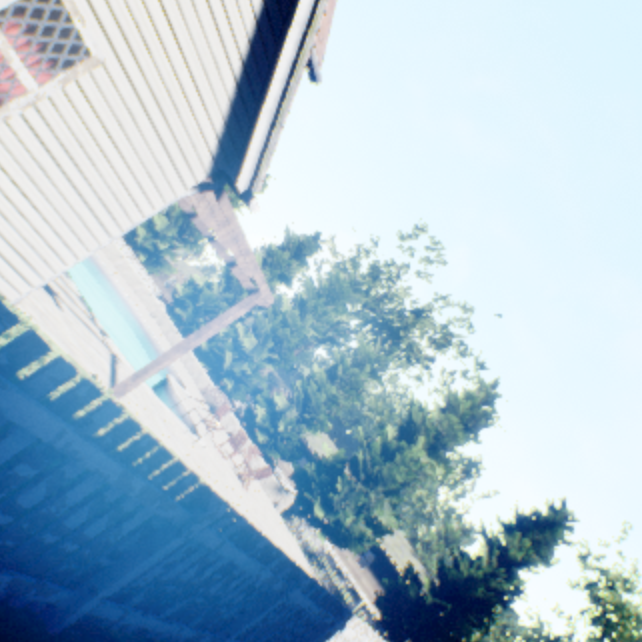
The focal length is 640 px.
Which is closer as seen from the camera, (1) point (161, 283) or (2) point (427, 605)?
(2) point (427, 605)

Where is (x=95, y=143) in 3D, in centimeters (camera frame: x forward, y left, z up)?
(720, 259, 202)

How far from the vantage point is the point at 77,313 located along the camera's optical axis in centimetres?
1251

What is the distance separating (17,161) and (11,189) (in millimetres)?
352

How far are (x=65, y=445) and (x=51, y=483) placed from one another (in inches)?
12.9

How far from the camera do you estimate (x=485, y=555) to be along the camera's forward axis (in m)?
31.8

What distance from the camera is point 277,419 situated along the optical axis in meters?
36.4

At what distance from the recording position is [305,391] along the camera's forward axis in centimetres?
3681

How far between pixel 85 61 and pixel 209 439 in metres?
16.8

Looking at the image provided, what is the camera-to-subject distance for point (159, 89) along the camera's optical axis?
7.22 meters

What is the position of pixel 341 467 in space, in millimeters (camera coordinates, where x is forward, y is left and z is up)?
(33660, -960, -7699)

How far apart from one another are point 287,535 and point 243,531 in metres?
23.9

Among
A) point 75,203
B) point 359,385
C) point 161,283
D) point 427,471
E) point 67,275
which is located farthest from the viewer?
point 161,283

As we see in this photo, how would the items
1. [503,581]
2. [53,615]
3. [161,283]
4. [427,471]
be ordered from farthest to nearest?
[161,283], [427,471], [503,581], [53,615]

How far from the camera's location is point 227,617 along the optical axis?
5858 millimetres

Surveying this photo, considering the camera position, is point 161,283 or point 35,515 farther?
point 161,283

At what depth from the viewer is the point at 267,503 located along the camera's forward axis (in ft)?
93.0

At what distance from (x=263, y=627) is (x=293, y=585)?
1.02m

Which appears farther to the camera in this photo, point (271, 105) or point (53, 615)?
point (271, 105)

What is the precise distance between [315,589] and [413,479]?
95.7ft

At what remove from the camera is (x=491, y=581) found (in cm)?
3115

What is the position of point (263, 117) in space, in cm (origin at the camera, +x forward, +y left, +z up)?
(782, 73, 249)

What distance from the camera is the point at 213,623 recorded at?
575cm
